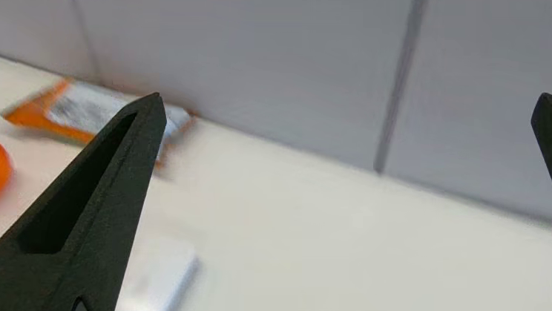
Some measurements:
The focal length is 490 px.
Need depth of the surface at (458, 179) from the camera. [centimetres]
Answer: 58.8
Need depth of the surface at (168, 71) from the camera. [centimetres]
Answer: 62.9
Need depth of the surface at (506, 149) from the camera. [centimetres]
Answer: 52.9
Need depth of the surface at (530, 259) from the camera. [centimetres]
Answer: 59.1
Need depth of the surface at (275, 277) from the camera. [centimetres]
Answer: 55.3
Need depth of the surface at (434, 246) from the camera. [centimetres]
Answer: 59.9
